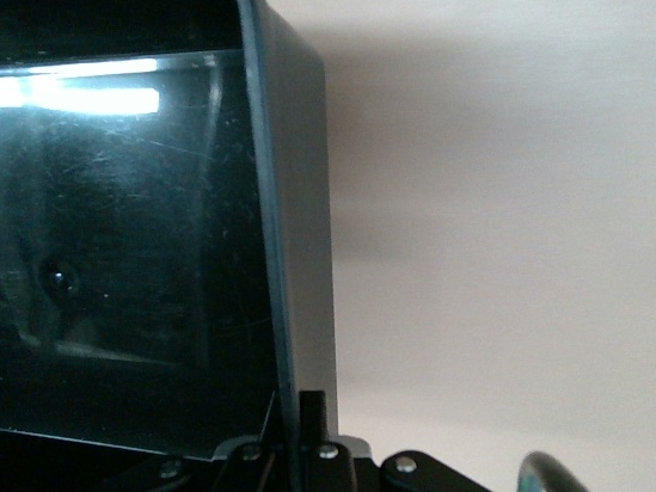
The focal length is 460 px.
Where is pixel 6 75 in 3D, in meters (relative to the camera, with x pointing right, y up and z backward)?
(-0.147, 0.078, -0.210)

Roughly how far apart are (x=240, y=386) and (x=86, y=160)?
5.28 inches

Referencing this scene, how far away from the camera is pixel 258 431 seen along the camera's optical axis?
0.25 meters

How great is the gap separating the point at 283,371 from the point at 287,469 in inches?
1.24

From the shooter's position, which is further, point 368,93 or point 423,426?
point 423,426

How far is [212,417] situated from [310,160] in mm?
170

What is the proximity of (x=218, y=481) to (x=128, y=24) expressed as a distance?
0.456 ft

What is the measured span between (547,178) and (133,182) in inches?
8.74

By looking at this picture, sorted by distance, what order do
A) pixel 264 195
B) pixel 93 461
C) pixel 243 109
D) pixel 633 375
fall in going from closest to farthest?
1. pixel 264 195
2. pixel 243 109
3. pixel 93 461
4. pixel 633 375

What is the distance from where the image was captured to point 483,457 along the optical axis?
0.35 m

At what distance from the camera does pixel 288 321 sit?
4.62 inches

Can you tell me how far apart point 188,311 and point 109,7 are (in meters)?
0.15

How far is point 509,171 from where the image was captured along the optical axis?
266 millimetres

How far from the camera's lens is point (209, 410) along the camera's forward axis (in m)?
0.25

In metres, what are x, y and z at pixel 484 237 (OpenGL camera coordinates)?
(0.097, 0.006, -0.285)

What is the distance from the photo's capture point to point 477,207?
0.28 meters

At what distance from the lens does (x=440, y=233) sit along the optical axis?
0.29 metres

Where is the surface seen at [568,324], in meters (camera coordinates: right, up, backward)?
(0.155, -0.051, -0.296)

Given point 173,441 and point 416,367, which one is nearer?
point 173,441

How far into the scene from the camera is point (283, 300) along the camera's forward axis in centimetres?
11.4

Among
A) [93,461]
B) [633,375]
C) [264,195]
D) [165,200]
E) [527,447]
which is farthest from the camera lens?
[527,447]

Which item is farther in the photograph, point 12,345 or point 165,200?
point 12,345

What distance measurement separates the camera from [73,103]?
8.17 inches
